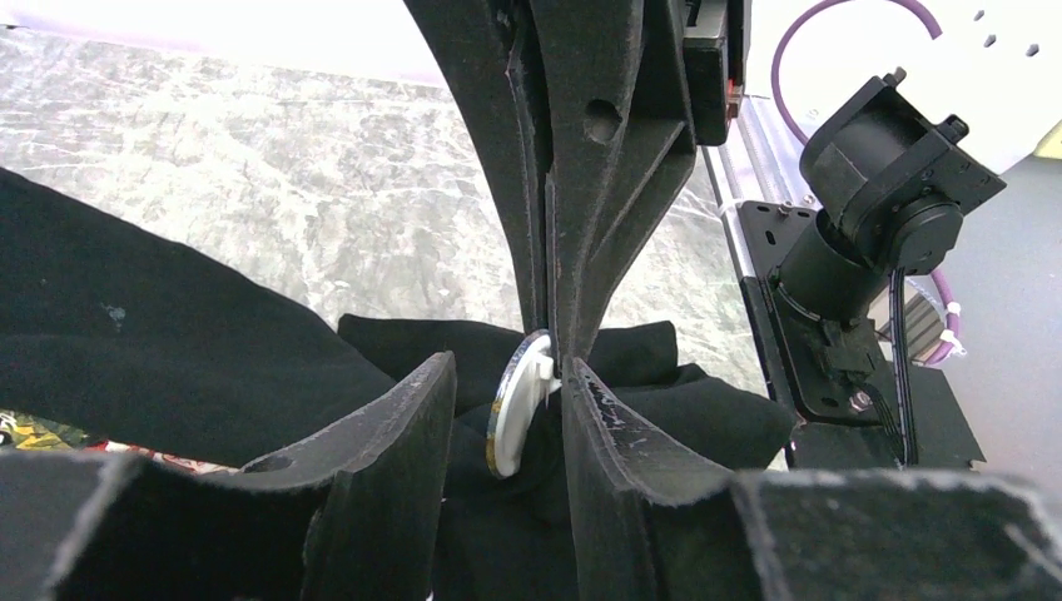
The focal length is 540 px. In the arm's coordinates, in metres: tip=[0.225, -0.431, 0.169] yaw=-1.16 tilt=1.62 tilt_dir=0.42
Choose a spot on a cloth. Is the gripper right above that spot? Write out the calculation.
Cloth: pixel (170, 388)
Spot straight below the gripper: (487, 546)
Offset right in the image ≈ -0.148 m
Offset up in the image ≈ 0.045 m
Image right, in the arm's axes = (cos(yaw), sin(yaw)) = (cos(-1.16), sin(-1.16)) = (0.399, -0.917)
Image up, in the arm's axes = (-sin(yaw), cos(yaw)) = (0.917, 0.399)
Move = offset right · image right + offset up · image up = -0.148 · (0.399, -0.917) + 0.045 · (0.917, 0.399) = (-0.018, 0.154) m
Target = tip + move = (0.225, -0.431) + (-0.018, 0.154) = (0.207, -0.277) m
Length of the move = √((-0.018)² + 0.154²) = 0.155 m
Lined up (within 0.02 m)? 0.155 ≥ 0.02, so no
